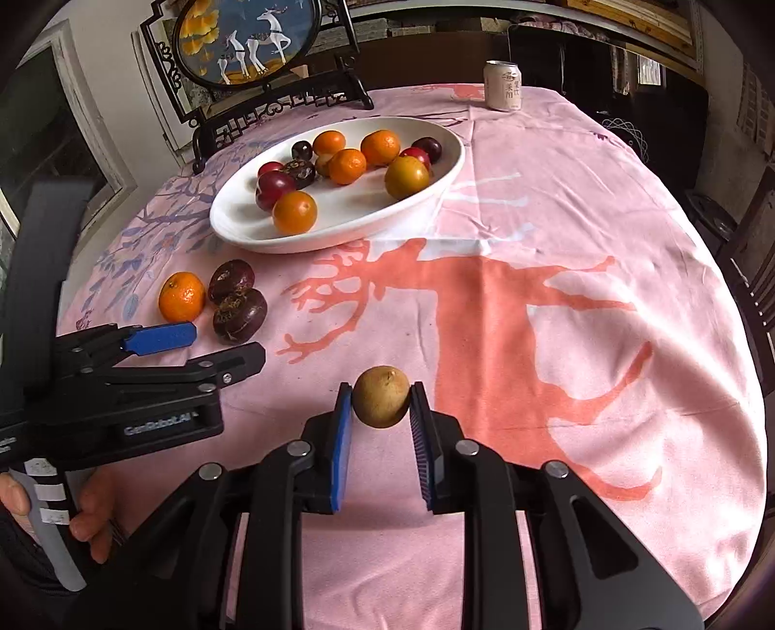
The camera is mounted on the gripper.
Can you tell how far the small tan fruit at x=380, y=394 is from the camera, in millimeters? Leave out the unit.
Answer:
106
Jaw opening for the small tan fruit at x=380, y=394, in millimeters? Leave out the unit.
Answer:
21
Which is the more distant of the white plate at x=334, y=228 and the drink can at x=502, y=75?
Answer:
drink can
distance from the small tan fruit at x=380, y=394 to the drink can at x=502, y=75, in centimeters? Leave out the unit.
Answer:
50.3
